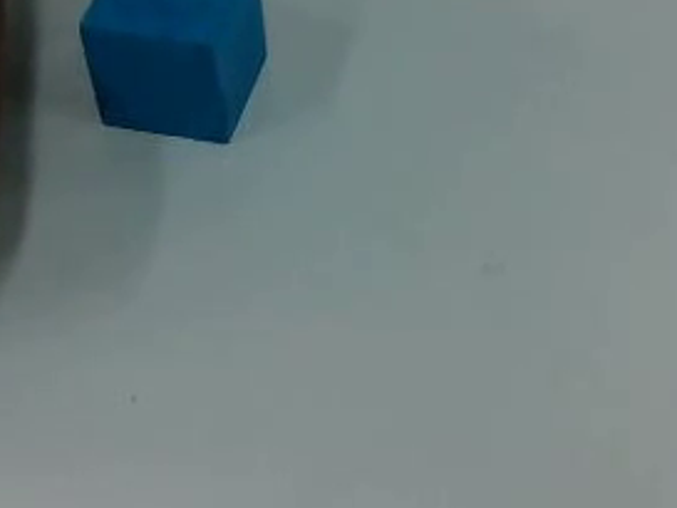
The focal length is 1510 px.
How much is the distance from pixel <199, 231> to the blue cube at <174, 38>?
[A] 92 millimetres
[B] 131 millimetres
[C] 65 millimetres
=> [C]
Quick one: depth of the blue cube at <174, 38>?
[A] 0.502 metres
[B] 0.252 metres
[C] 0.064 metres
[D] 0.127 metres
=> [A]
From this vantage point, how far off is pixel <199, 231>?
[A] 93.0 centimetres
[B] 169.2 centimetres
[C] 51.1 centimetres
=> [C]
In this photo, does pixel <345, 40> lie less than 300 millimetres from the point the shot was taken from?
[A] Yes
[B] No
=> [B]
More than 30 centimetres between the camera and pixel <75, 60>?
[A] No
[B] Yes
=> [B]
